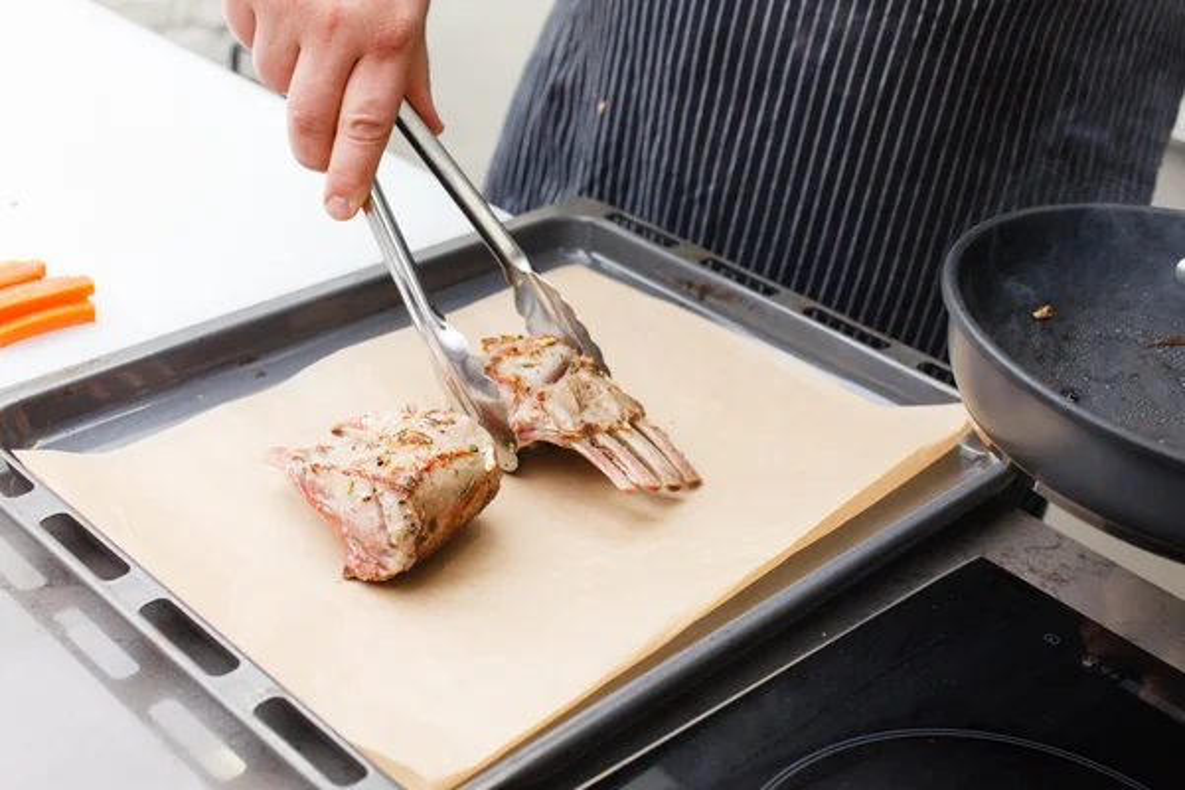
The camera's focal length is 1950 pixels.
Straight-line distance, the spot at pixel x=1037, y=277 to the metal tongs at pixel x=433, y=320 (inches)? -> 12.3 inches
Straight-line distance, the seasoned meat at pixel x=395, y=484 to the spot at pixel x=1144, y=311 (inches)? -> 13.7 inches
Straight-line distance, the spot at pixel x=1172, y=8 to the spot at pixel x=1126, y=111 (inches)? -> 2.8 inches
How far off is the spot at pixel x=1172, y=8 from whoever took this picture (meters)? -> 1.247 meters
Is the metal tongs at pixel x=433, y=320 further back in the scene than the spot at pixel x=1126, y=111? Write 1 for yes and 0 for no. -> 0
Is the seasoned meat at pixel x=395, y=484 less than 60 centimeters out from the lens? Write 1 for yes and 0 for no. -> 0
